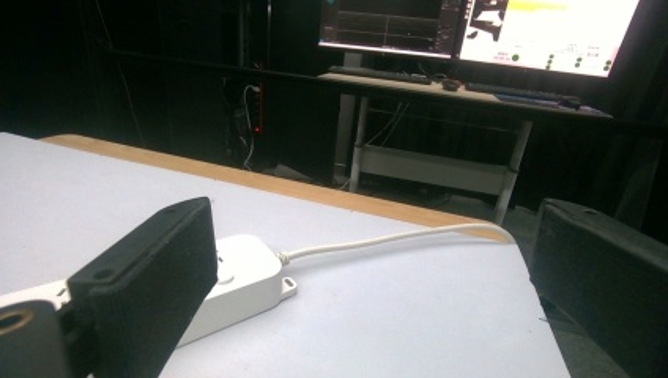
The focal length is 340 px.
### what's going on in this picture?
A gripper's black fingers are over a white tabletop with a white power strip and its cord, while a desk with lit screens and keyboards stands in the dark background.

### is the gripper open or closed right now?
The gripper is open, with its two black fingers spread wide apart.

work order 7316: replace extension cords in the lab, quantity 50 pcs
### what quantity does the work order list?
The work order lists a quantity of 50 pcs.

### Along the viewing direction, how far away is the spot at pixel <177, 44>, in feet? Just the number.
4.8

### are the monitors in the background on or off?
switched on

